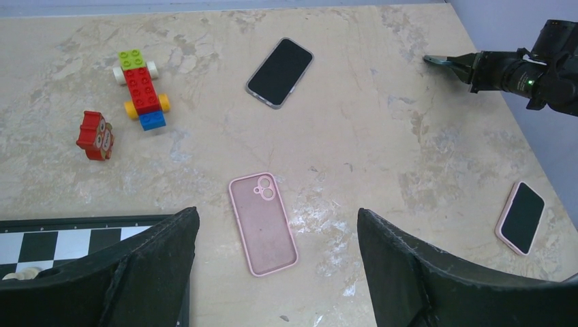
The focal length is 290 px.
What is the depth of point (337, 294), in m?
0.453
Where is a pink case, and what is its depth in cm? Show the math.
Pixel: (271, 255)
Opposite edges: (250, 176), (276, 271)
Size in pixels = sqrt((276 - 250)^2 + (271 - 176)^2) = 98 px
True size: about 15.1 cm
Depth = focal length * true size / size in pixels = 290 * 15.1 / 98 = 44.7 cm
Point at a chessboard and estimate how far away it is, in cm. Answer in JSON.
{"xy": [43, 243], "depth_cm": 35.6}
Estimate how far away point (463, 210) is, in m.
0.569
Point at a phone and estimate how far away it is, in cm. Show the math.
Pixel: (271, 83)
Opposite edges: (263, 62), (295, 83)
Size in pixels = sqrt((295 - 263)^2 + (83 - 62)^2) = 38 px
True size: about 7.2 cm
Depth = focal length * true size / size in pixels = 290 * 7.2 / 38 = 54.9 cm
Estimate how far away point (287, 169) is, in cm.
49.7
